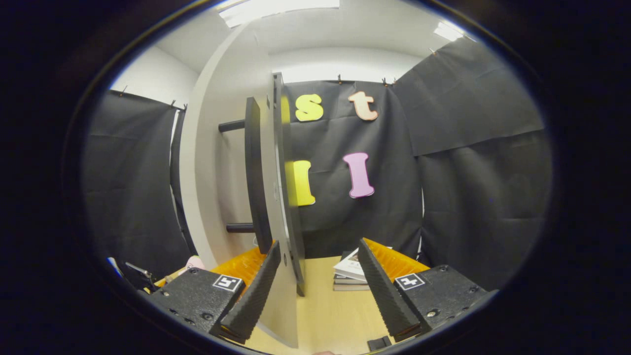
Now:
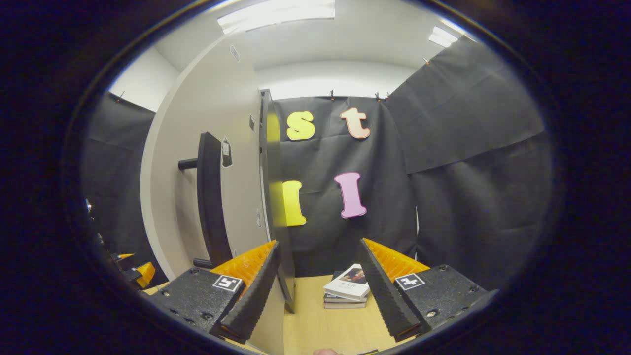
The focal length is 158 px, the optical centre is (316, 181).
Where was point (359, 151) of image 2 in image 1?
[366, 132]
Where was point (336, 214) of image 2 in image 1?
[345, 194]
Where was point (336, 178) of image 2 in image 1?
[344, 158]
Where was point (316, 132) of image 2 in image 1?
[324, 114]
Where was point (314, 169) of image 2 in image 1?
[323, 149]
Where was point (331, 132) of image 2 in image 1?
[339, 114]
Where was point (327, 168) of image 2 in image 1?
[336, 148]
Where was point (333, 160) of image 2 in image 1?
[341, 141]
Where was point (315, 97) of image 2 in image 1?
[323, 81]
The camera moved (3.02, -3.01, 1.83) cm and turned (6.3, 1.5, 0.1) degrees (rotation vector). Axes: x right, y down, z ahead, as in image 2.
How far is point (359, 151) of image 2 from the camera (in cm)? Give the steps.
In image 1: (366, 132)
Lens distortion: too large to triangulate
Depth by eye ~ 95.6 cm
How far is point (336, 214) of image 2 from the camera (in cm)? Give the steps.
In image 1: (345, 194)
Lens distortion: small
Corrected for the turn = (345, 194) rotated by (-6.3, -1.5, -0.1) degrees = (341, 212)
Shift in x = 341 - 336 = 5 px, too small to triangulate
Depth by eye ~ 89.4 cm
